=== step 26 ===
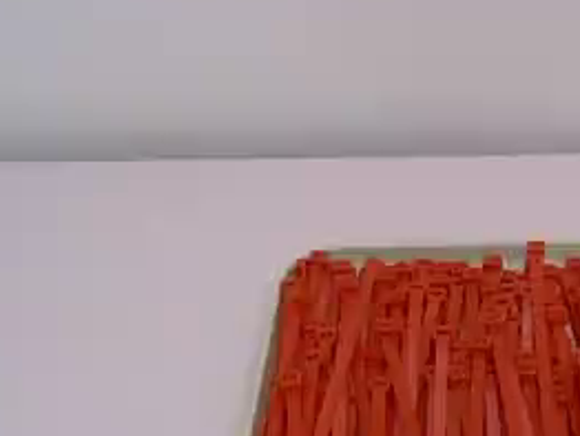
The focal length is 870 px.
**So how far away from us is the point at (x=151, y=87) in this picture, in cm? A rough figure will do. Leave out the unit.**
59

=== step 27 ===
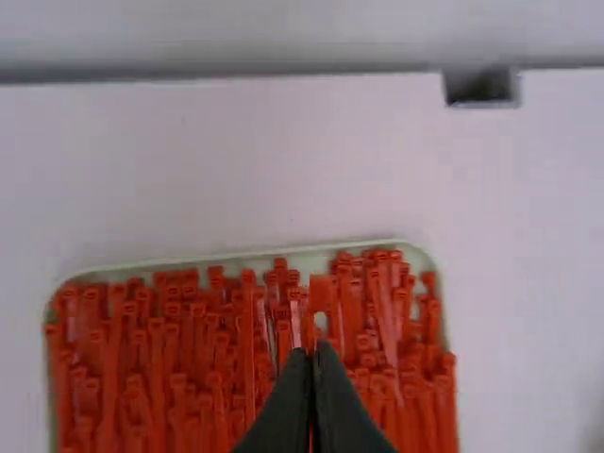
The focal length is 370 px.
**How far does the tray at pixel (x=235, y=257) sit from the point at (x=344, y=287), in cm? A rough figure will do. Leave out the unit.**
8

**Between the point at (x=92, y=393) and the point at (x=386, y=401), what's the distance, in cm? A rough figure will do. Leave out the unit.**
19

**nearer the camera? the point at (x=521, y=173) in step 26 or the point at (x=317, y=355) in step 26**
point at (x=317, y=355) in step 26

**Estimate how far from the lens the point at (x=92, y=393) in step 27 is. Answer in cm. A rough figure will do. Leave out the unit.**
22

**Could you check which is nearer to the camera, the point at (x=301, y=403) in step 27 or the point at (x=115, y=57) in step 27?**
point at (x=301, y=403) in step 27

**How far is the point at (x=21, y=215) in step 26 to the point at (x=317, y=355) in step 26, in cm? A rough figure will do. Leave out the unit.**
24

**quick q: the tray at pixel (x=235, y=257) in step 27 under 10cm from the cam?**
nope

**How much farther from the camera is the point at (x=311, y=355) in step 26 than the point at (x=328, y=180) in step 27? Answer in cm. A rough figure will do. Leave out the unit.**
11

